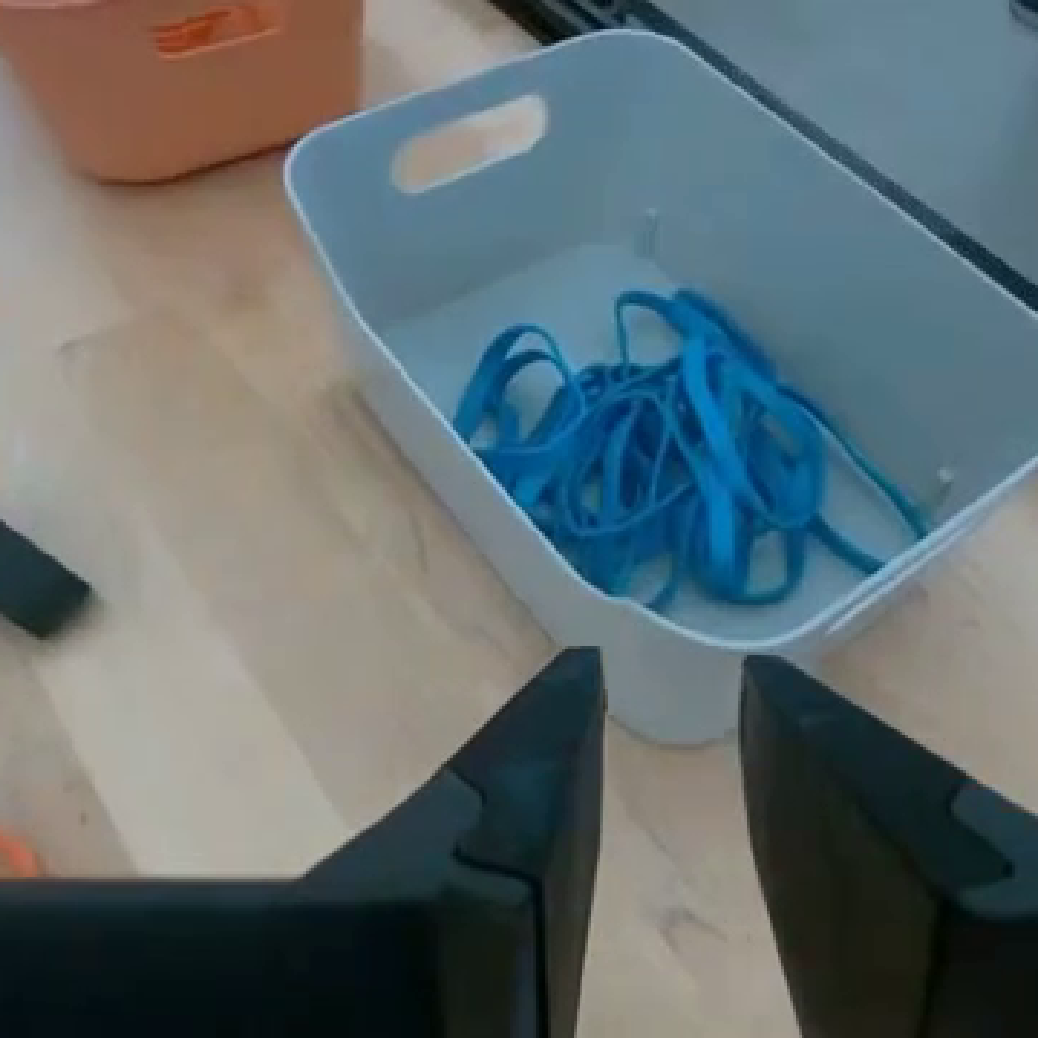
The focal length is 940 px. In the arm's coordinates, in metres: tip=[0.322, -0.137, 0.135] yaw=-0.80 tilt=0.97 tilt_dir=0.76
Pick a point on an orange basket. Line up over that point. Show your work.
Orange basket: pixel (177, 85)
Going straight down, the gripper lands at: (623, 941)
Gap right in the picture ≈ -0.157 m
Gap up in the picture ≈ 0.268 m
Picture right, in the arm's axes = (cos(yaw), sin(yaw)) = (cos(-0.80), sin(-0.80)) = (0.697, -0.717)
Picture up, in the arm's axes = (-sin(yaw), cos(yaw)) = (0.717, 0.697)
Move = gap right × picture right + gap up × picture up = -0.157 × (0.697, -0.717) + 0.268 × (0.717, 0.697) = (0.083, 0.299) m
Goal = tip + move = (0.322, -0.137) + (0.083, 0.299) = (0.405, 0.162) m
Length of the move = √(0.083² + 0.299²) = 0.310 m
Lined up to begin with (within 0.02 m)? 0.310 ≥ 0.02, so no
